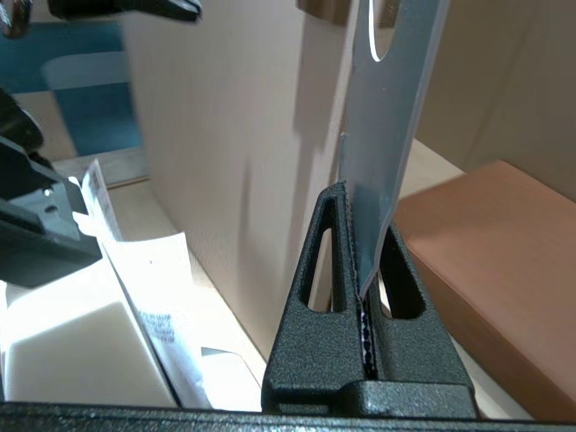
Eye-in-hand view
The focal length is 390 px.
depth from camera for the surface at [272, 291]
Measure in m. 0.795
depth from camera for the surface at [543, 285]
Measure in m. 0.565
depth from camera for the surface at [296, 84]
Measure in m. 0.526
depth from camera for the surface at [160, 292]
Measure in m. 0.284
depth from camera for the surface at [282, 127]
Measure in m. 0.596
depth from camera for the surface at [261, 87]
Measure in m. 0.611
